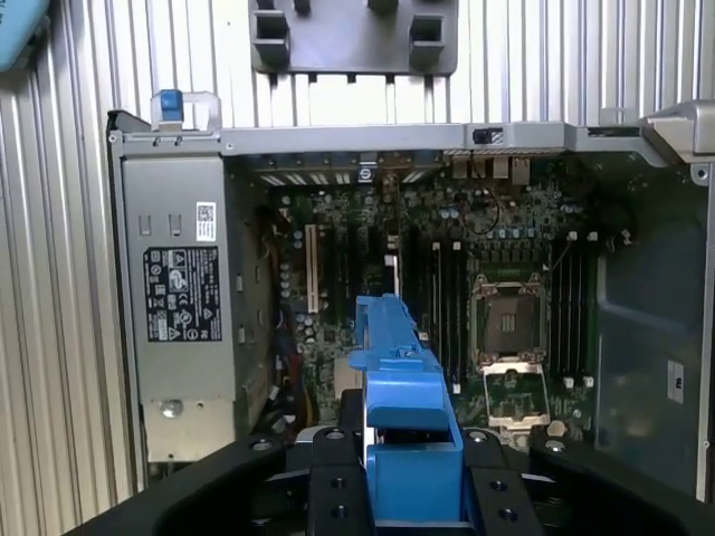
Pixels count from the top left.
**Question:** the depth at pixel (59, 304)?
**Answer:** roughly 0.478 m

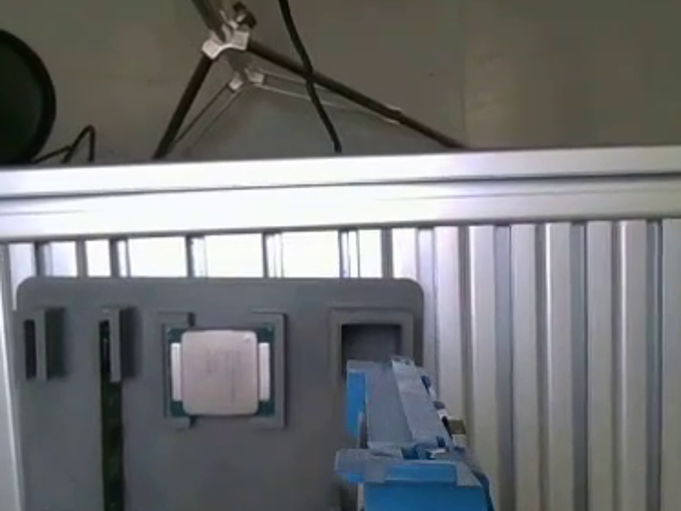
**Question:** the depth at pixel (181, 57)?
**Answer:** roughly 1.229 m

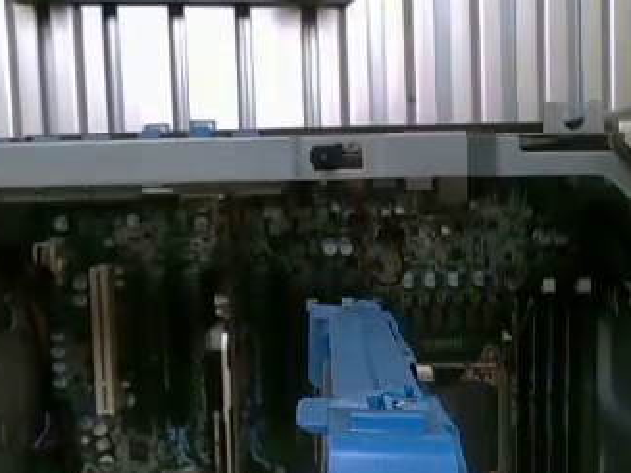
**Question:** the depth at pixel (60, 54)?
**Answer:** roughly 0.459 m

